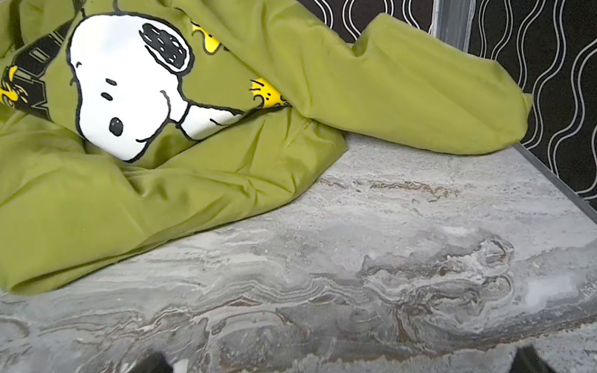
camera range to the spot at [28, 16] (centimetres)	36.1
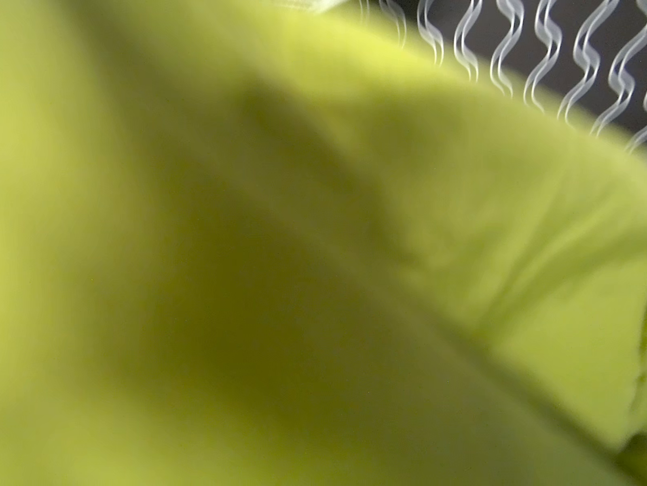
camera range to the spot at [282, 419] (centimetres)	7.3
